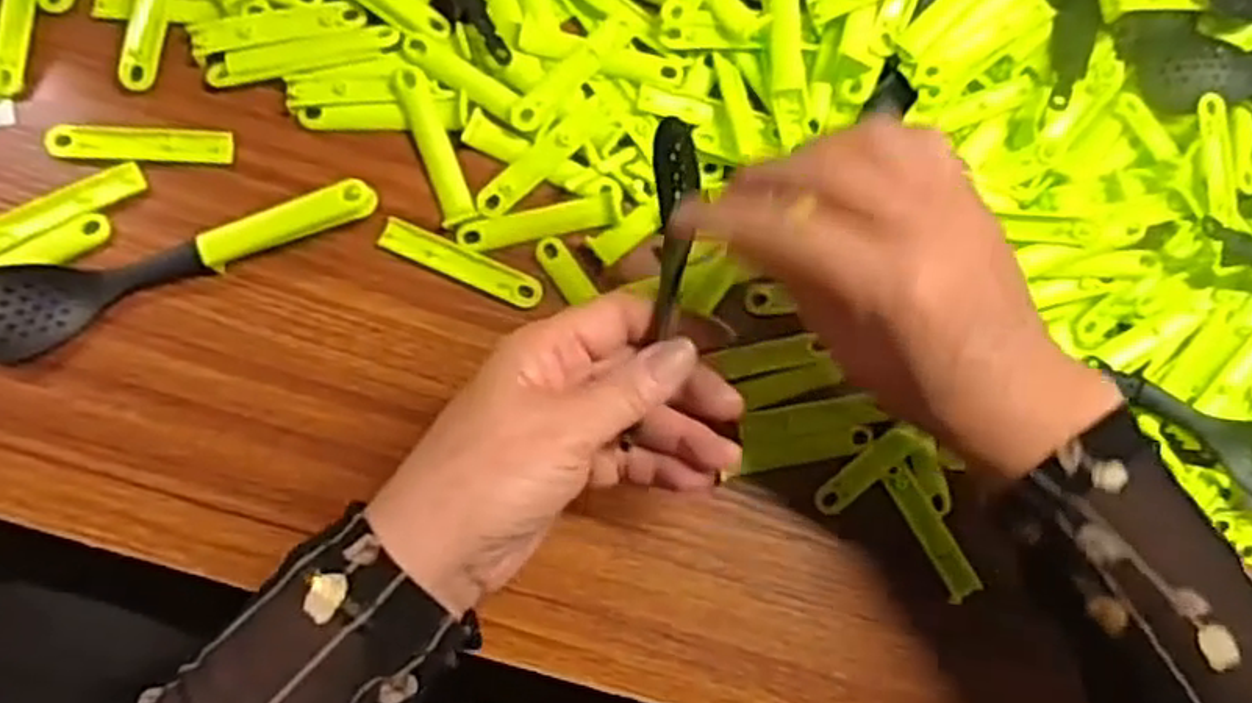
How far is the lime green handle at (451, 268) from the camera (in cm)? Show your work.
Edges: (382, 229), (541, 302)
Physical size ≈ 7.9 cm
Size in the image = √((541 − 382)² + (302 − 229)²) = 175 px
Focal length ≈ 980 px
Depth = focal length × physical size ÷ size in the image = 980 × 7.9 ÷ 175 = 44.2 cm
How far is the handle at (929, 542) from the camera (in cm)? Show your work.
Edges: (894, 468), (970, 597)
Physical size ≈ 7.0 cm
Size in the image = √((970 − 894)² + (597 − 468)²) = 150 px
Depth = focal length × physical size ÷ size in the image = 980 × 7.0 ÷ 150 = 45.7 cm
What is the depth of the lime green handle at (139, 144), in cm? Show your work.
Edges: (42, 142), (235, 148)
Physical size ≈ 8.6 cm
Size in the image = √((235 − 42)² + (148 − 142)²) = 193 px
Depth = focal length × physical size ÷ size in the image = 980 × 8.6 ÷ 193 = 43.7 cm
